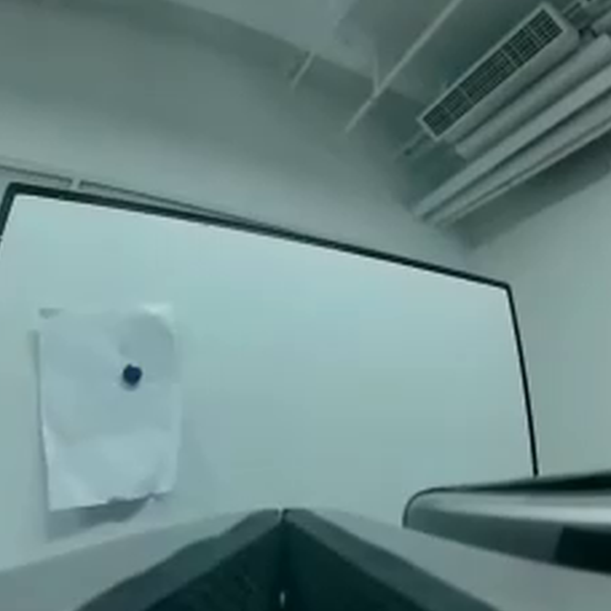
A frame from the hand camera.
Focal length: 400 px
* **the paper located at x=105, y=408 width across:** 8 inches.
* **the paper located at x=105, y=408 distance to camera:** 22 inches.
